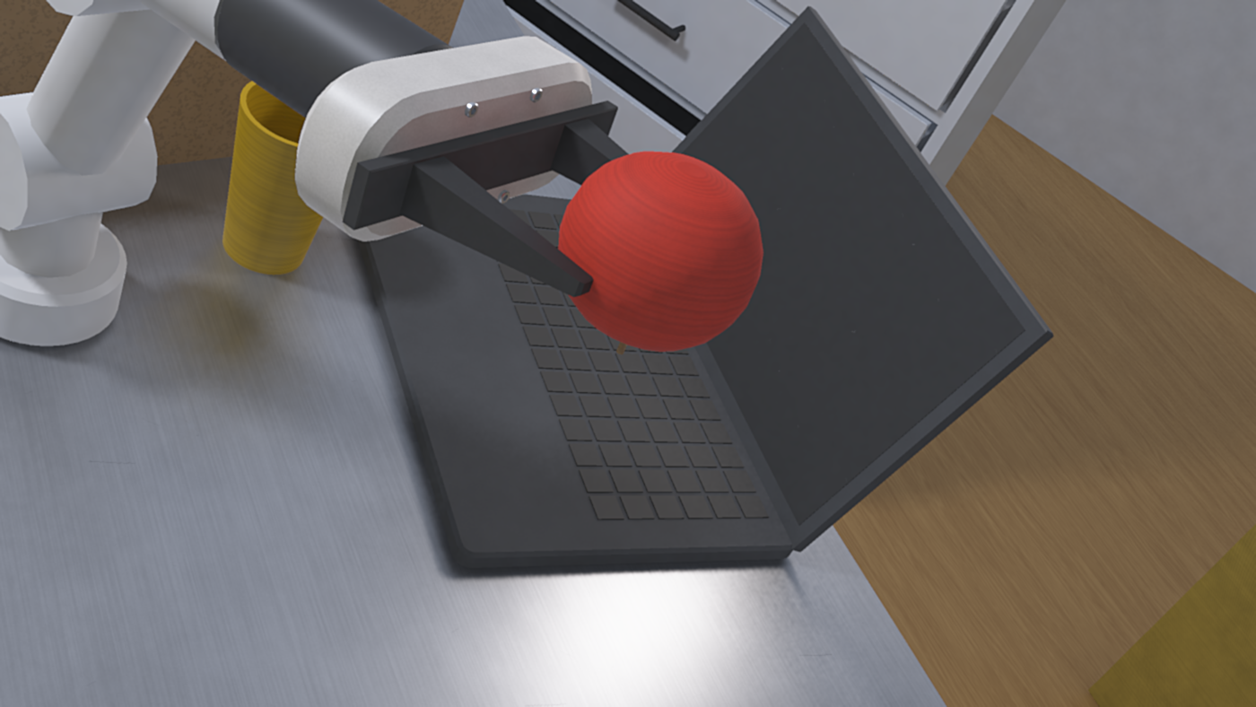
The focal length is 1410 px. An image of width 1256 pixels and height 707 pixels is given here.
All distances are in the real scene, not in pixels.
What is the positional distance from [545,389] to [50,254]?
0.276m

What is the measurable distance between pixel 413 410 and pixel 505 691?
6.90 inches

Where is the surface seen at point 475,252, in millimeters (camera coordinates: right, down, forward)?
(-96, -63, 883)

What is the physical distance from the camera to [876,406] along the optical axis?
784 millimetres

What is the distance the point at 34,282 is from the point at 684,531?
358mm

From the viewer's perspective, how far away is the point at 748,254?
42.3 centimetres

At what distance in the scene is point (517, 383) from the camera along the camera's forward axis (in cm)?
80.8

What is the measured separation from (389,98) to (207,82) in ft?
1.464

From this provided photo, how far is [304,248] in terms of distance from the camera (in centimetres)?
81.2

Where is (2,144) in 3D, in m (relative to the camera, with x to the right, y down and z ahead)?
(-0.285, -0.095, 0.640)

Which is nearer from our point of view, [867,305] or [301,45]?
[301,45]

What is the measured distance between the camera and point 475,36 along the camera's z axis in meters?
1.110

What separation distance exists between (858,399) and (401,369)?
0.845 ft

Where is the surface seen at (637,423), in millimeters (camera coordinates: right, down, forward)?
(5, 41, 821)

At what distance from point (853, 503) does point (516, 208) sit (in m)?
0.310

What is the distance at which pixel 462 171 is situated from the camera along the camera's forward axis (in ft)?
1.425

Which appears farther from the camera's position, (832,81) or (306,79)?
(832,81)

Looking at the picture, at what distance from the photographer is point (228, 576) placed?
0.650 m

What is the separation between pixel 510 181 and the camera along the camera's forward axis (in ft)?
1.570

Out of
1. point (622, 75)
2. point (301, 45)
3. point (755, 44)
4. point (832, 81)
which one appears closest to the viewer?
point (301, 45)

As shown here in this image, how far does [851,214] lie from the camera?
0.838 meters

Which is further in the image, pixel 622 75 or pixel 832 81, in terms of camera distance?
pixel 622 75

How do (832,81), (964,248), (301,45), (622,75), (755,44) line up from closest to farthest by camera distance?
(301,45)
(964,248)
(832,81)
(755,44)
(622,75)
